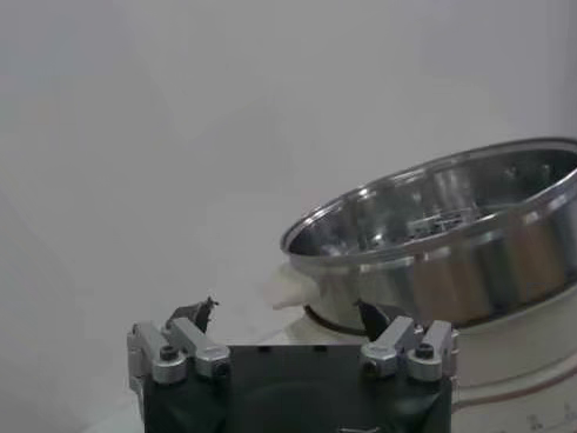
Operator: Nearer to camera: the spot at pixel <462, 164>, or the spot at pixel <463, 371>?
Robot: The spot at pixel <463, 371>, it seems.
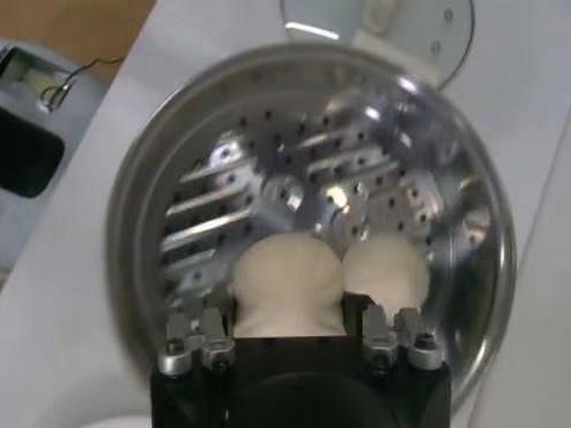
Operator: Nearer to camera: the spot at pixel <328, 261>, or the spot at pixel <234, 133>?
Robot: The spot at pixel <328, 261>, it seems.
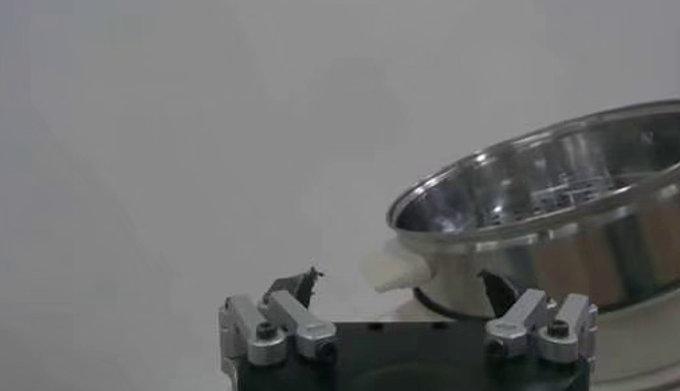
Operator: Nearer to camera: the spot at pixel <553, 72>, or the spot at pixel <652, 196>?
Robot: The spot at pixel <652, 196>, it seems.
